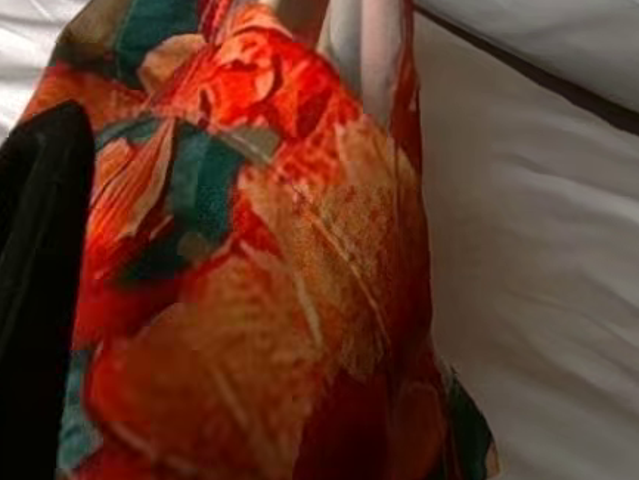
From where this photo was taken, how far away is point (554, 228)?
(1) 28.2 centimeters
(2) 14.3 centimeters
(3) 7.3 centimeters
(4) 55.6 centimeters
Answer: 4
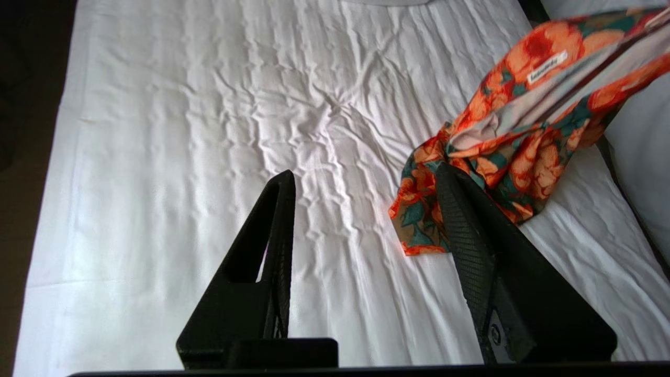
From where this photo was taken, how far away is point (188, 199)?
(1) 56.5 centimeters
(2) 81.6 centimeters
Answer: 1
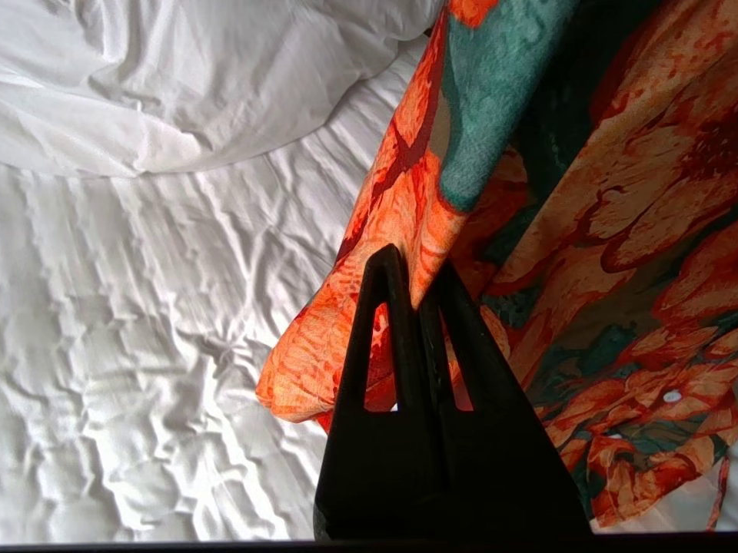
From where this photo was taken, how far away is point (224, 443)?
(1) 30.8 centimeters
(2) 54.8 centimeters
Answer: 2
